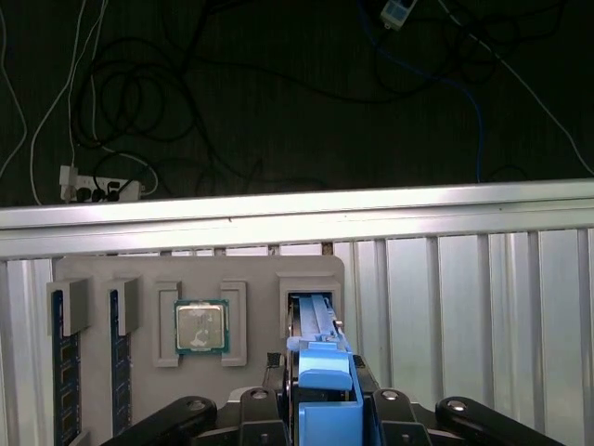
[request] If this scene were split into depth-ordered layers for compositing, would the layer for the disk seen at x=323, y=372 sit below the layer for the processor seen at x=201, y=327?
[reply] no
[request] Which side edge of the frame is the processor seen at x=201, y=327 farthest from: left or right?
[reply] right
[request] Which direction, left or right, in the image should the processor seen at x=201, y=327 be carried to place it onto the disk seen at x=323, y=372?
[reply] right
